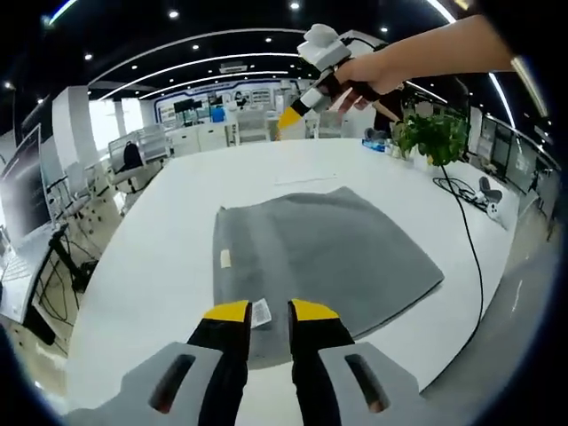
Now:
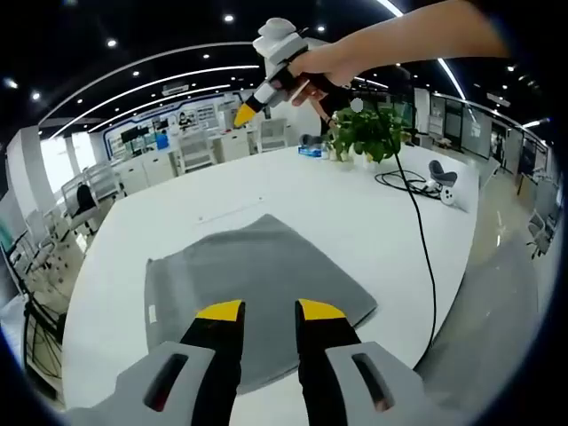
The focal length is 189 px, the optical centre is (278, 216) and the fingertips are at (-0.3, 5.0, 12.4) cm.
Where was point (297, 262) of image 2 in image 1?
[377, 230]
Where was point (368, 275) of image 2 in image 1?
[436, 253]
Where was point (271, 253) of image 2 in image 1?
[352, 219]
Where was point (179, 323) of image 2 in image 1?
[257, 271]
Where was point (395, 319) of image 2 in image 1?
[455, 295]
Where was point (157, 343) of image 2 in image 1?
[227, 290]
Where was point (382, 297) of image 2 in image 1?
[447, 272]
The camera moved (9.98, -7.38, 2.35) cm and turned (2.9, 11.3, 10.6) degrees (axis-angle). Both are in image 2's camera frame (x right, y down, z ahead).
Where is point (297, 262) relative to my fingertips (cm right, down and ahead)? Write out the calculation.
Same point in image 1: (377, 230)
Lens distortion: too large to triangulate
Estimated depth ≈ 36.3 cm
Right of the camera ≈ 3.8 cm
Down from the camera ≈ 9.0 cm
From the fingertips = (right, down, depth) - fingertips = (3.8, 9.0, 36.3) - (-0.3, 5.0, 12.4) = (4.1, 4.0, 23.9) cm
Between the fingers? no
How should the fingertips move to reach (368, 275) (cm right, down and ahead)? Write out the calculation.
Same point in image 1: (436, 253)
Lens distortion: too large to triangulate
Estimated depth ≈ 31.2 cm
Right of the camera ≈ 16.9 cm
Down from the camera ≈ 11.0 cm
From the fingertips = (right, down, depth) - fingertips = (16.9, 11.0, 31.2) - (-0.3, 5.0, 12.4) = (17.2, 6.0, 18.8) cm
Between the fingers? no
